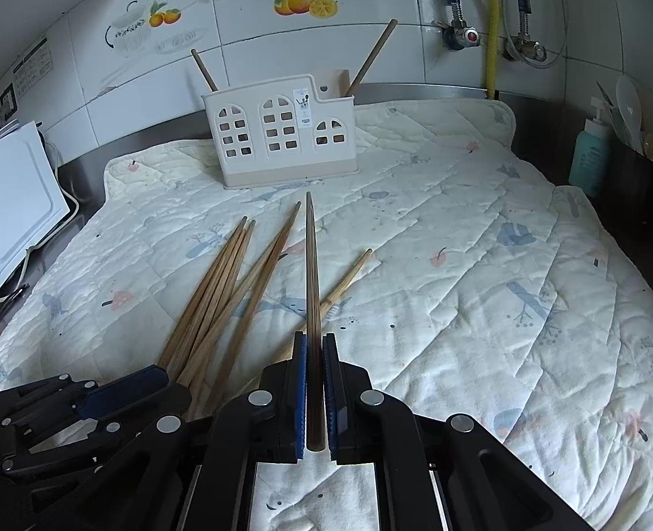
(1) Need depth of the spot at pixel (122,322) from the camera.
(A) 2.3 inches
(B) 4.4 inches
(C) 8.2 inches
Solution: (C) 8.2 inches
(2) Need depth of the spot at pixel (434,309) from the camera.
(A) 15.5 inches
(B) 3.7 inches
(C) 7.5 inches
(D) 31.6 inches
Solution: (C) 7.5 inches
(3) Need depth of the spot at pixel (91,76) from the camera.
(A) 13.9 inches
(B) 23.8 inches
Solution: (A) 13.9 inches
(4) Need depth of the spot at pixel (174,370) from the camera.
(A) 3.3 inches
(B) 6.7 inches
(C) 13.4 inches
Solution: (B) 6.7 inches
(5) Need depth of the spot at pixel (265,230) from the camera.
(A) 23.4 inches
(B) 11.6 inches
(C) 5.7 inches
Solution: (B) 11.6 inches
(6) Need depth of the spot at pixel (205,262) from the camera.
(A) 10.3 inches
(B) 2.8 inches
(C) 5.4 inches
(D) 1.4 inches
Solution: (A) 10.3 inches
